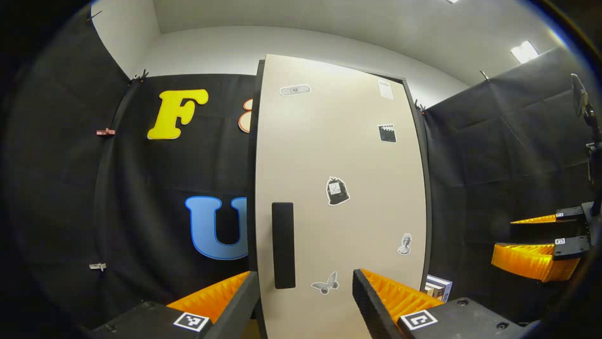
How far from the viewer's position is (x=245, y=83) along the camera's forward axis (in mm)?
981

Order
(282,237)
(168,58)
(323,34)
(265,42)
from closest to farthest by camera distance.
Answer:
(282,237) → (168,58) → (265,42) → (323,34)

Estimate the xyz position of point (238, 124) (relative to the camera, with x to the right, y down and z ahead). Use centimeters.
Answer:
(-28.9, -23.9, 89.7)

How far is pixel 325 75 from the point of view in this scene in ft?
1.373

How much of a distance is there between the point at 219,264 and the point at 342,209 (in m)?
0.641

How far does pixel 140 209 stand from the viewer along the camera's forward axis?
65.9 centimetres

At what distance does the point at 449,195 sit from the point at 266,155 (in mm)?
1297

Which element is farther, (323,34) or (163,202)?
(323,34)

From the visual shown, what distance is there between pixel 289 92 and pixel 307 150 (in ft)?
0.491

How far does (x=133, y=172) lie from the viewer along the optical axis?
688 mm

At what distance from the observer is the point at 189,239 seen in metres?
0.694

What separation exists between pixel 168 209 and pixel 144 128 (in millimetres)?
466

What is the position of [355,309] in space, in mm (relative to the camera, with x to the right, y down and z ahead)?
(107, 313, 303)

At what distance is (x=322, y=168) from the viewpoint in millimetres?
362

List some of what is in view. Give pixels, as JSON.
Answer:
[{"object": "long black vertical handle", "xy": [283, 246]}]

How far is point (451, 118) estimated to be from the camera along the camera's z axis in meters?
1.126

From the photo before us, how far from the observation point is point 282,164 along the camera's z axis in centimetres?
35.5

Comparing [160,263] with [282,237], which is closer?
[282,237]
